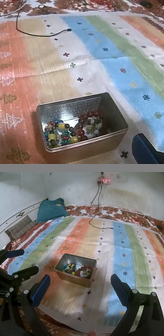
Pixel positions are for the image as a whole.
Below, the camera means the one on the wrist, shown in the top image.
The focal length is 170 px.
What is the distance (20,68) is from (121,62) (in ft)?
1.008

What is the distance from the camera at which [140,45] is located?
2.099 ft

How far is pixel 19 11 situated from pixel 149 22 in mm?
739

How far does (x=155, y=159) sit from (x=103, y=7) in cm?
98.8

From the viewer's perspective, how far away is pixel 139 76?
483 millimetres

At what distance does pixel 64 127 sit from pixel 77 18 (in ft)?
1.982

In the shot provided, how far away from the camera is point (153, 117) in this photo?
0.369 meters

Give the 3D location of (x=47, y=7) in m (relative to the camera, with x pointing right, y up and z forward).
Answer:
(-0.176, 0.402, 0.825)

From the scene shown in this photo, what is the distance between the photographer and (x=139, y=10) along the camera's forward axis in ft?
3.294

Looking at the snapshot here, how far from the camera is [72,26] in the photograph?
0.685 metres

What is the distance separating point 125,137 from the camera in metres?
0.319

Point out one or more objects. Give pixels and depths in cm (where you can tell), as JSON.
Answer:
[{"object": "black cable", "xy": [39, 35]}, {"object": "multicoloured bead bracelet", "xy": [59, 131]}, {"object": "dark red bead bracelet", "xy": [90, 125]}, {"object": "open metal tin", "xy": [112, 146], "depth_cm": 28.3}, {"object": "striped cloth", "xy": [13, 100], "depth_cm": 35.2}]

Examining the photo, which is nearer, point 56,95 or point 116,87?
point 56,95

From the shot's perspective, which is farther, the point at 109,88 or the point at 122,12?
the point at 122,12

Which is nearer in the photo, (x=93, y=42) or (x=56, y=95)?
(x=56, y=95)

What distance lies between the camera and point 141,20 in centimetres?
89.4

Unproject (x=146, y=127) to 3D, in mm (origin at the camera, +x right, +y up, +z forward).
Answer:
(145, -99, 341)

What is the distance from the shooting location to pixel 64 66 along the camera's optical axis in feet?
1.544
